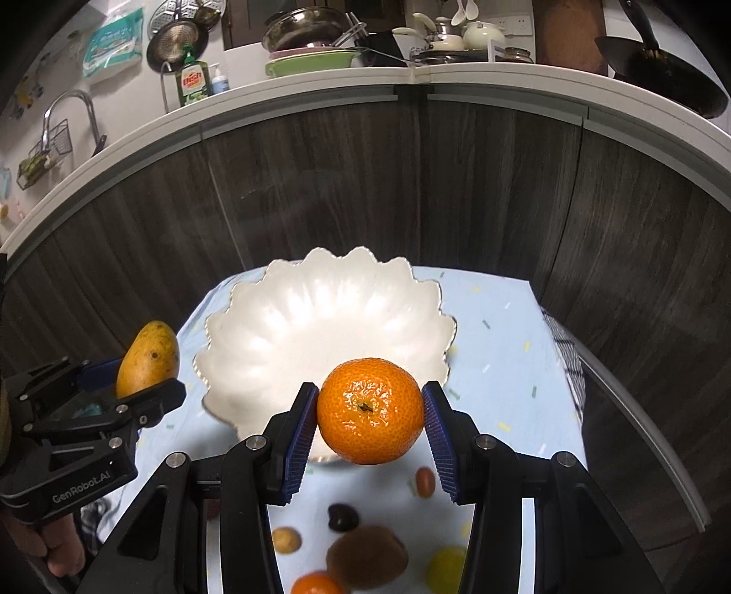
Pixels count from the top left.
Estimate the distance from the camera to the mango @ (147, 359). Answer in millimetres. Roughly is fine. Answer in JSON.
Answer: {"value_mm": 125}
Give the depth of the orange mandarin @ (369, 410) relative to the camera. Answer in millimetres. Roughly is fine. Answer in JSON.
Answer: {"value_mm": 96}
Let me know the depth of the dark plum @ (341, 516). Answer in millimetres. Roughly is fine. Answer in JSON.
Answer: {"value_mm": 188}
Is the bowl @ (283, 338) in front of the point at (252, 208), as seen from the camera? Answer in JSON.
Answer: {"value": true}
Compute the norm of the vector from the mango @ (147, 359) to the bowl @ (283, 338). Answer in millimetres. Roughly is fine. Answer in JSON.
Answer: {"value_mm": 235}
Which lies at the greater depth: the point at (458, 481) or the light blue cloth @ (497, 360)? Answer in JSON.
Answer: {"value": "light blue cloth @ (497, 360)"}
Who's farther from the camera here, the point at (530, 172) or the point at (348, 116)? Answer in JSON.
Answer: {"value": "point at (348, 116)"}
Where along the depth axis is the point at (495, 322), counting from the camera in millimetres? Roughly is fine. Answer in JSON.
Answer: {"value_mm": 348}
